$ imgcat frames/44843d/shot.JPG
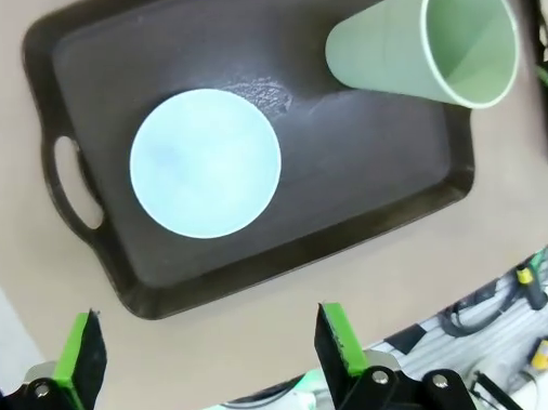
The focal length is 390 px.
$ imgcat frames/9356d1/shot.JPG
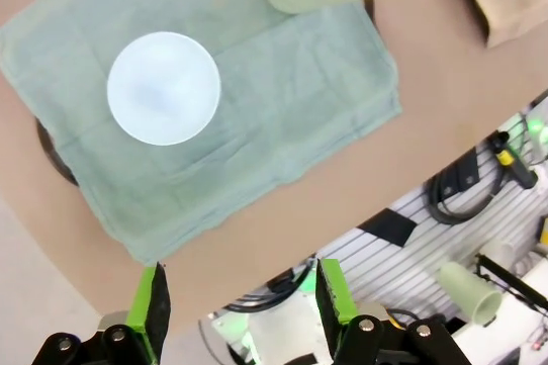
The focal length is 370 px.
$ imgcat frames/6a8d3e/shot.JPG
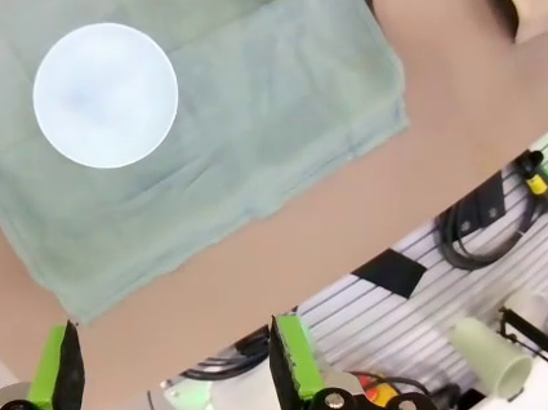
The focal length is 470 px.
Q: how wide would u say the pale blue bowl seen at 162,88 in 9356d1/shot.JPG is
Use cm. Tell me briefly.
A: The breadth of the pale blue bowl seen at 162,88 in 9356d1/shot.JPG is about 11.7 cm.
